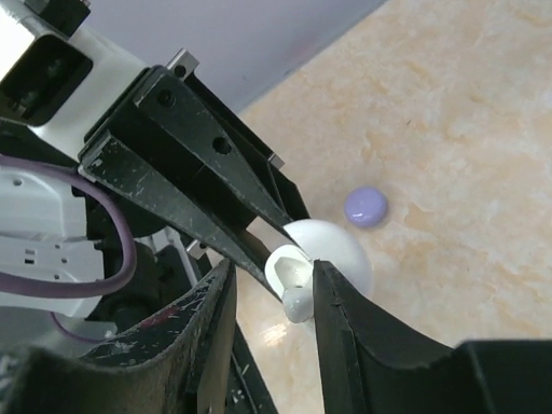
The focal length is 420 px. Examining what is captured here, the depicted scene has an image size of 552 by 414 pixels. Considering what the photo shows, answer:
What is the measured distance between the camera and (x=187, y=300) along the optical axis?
0.10 m

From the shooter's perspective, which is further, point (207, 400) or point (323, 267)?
point (323, 267)

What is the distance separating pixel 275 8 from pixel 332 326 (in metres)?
0.66

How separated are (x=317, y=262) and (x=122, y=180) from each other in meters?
0.10

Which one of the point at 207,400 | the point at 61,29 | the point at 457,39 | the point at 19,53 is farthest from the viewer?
the point at 457,39

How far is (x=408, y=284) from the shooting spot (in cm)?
44.1

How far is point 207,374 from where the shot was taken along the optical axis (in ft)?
0.29

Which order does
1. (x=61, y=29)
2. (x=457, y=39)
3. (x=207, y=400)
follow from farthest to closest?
1. (x=457, y=39)
2. (x=61, y=29)
3. (x=207, y=400)

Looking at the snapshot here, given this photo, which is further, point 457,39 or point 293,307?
point 457,39

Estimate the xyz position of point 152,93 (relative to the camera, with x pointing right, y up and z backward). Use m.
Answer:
(-0.054, 0.050, -0.188)

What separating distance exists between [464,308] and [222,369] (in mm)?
359

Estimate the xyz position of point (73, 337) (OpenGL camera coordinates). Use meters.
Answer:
(-0.286, -0.185, -0.600)

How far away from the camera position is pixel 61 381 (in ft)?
0.12

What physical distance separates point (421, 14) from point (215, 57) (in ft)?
1.04

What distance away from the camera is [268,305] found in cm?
50.2

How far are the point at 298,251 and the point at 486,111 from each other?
41.9 cm

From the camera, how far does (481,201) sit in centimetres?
44.5

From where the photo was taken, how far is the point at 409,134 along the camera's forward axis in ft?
1.72

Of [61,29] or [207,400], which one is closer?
[207,400]

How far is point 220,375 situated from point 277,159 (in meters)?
0.16

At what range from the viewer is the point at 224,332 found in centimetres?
11.4

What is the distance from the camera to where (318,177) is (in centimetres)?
55.4

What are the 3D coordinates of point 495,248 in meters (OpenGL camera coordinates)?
(0.222, -0.042, -0.418)
